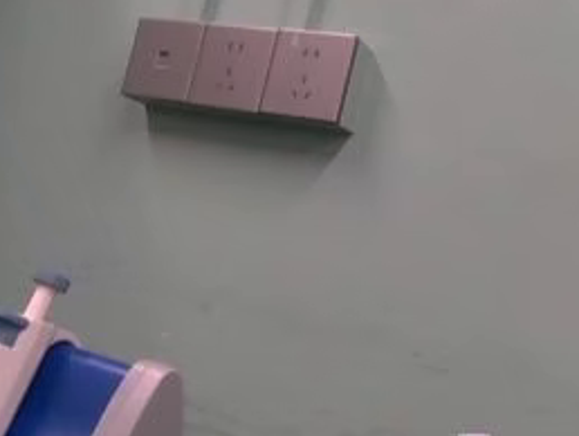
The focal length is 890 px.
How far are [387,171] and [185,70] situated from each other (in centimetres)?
24.2

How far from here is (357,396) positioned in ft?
2.641

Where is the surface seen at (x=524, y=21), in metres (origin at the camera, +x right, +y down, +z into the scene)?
(0.215, -0.181, 0.793)

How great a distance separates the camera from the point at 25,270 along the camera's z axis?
103.0 centimetres

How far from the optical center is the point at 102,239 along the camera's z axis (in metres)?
0.986

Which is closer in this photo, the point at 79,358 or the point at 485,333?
the point at 79,358

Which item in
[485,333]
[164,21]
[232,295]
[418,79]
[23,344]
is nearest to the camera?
[23,344]

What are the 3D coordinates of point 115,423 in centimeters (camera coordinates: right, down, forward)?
(-8.3, 10.0, 44.3)

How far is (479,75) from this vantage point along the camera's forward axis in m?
0.806

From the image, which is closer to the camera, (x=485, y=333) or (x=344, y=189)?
(x=485, y=333)

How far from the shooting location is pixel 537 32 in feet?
2.574

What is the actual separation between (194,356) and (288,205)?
0.178 metres

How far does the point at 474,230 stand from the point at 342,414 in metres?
0.208

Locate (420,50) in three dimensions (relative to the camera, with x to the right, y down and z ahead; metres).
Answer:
(0.126, -0.160, 0.840)

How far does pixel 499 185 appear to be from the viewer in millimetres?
776

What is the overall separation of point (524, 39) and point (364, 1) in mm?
173

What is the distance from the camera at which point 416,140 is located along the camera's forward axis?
2.707 feet

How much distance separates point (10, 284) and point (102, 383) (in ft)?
1.993

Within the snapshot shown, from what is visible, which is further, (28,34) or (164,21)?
(28,34)

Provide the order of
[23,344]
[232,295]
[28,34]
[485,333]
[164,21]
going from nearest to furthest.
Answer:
[23,344] < [485,333] < [232,295] < [164,21] < [28,34]

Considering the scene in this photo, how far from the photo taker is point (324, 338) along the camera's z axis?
0.834 meters

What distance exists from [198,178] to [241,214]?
0.068 m

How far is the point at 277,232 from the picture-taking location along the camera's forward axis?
881mm
